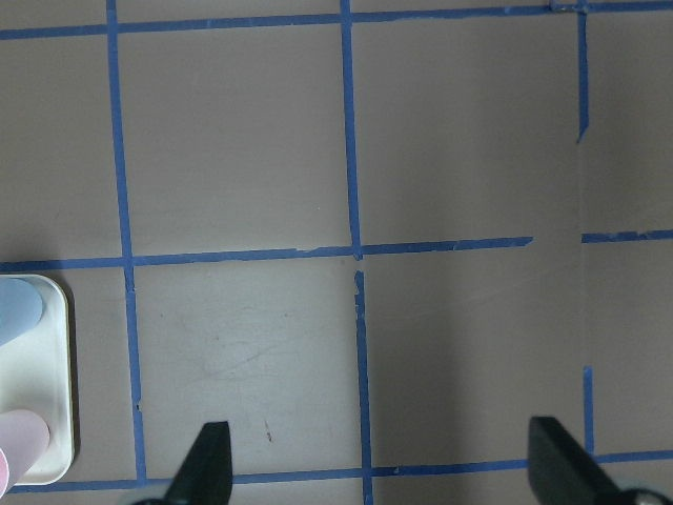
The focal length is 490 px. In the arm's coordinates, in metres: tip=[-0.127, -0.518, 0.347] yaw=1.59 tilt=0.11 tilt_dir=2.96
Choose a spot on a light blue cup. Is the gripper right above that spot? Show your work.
Light blue cup: pixel (19, 299)
Going straight down, the gripper lands at: (347, 307)
Offset right in the picture ≈ -0.315 m
Offset up in the picture ≈ 0.021 m
Picture right, in the arm's axes = (cos(yaw), sin(yaw)) = (cos(1.59), sin(1.59)) = (-0.019, 1.000)
Picture up, in the arm's axes = (-sin(yaw), cos(yaw)) = (-1.000, -0.019)
Move = offset right × picture right + offset up × picture up = -0.315 × (-0.019, 1.000) + 0.021 × (-1.000, -0.019) = (-0.015, -0.315) m
Target = tip + move = (-0.127, -0.518) + (-0.015, -0.315) = (-0.142, -0.833) m
Length of the move = √((-0.015)² + (-0.315)²) = 0.315 m
Lined up (within 0.02 m)? 0.315 ≥ 0.02, so no
